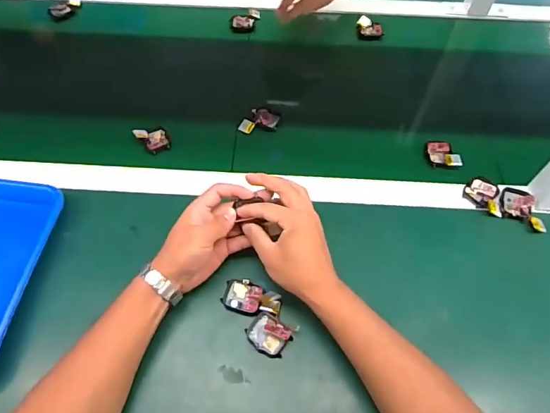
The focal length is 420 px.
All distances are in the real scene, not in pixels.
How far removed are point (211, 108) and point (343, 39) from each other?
0.955ft

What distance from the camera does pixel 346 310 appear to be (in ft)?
1.336

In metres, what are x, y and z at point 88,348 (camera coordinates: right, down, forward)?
(-0.180, 0.137, 0.399)

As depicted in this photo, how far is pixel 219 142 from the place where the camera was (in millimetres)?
623

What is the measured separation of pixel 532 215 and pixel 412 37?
16.08 inches

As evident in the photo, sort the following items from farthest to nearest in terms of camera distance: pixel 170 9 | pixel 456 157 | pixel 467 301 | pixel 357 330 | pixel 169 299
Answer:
pixel 170 9 > pixel 456 157 > pixel 467 301 > pixel 169 299 > pixel 357 330

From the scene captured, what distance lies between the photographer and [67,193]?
0.529m

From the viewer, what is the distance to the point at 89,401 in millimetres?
382

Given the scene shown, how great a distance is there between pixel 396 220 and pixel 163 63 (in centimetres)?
52.3

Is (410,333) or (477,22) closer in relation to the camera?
(410,333)

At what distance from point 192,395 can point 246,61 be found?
0.628 m

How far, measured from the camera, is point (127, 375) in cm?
41.9

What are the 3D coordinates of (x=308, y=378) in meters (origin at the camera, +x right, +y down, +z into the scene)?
(0.036, 0.183, 0.443)

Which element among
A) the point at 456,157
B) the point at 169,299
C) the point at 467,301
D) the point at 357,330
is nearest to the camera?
the point at 357,330

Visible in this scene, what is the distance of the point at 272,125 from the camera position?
2.054ft

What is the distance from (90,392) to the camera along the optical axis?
0.384 meters

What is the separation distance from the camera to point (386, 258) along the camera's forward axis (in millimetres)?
517

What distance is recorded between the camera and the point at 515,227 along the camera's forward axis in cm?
53.3

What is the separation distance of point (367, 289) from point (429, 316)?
7.6 centimetres

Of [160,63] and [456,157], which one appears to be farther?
[160,63]

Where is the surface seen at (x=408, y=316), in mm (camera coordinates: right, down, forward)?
(156, 128, 490)

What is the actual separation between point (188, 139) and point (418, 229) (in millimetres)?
345
